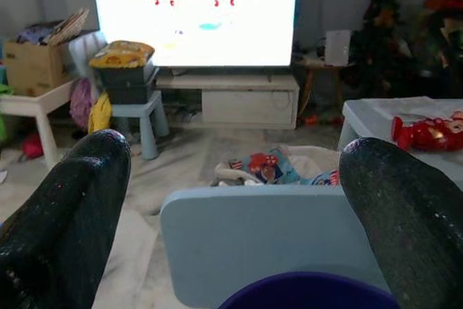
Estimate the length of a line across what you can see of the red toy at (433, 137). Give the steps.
True size ≈ 8.8 cm
Edges: (432, 118), (435, 150)
Size in the image = √((435 − 432)² + (150 − 118)²) = 32 px
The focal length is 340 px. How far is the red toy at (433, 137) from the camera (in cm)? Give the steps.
Distance = focal length × true size / size in the image = 340 × 8.8 / 32 = 93.5 cm
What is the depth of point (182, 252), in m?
0.499
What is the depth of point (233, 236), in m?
0.488
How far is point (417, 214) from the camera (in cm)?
6.6
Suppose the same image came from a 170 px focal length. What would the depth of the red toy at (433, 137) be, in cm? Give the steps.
Distance = focal length × true size / size in the image = 170 × 8.8 / 32 = 46.8 cm
